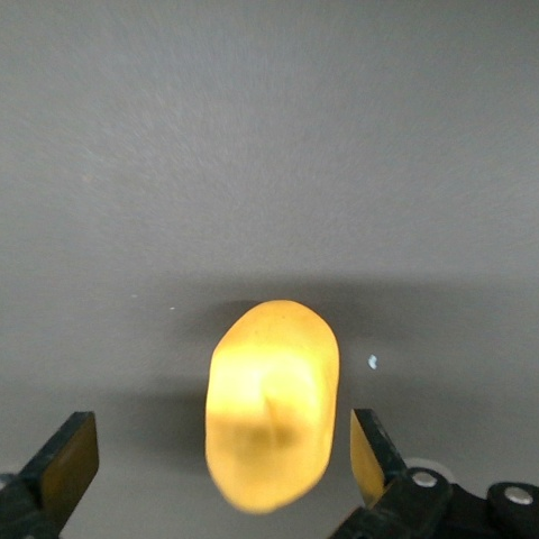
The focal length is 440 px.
What's the end-to-end length of the potato near (273,404)? Tell me briefly. Answer: 3.5 inches or so.
Let's figure out how wide the potato near (273,404) is. Tell me briefly. Answer: 2.1 inches or so.
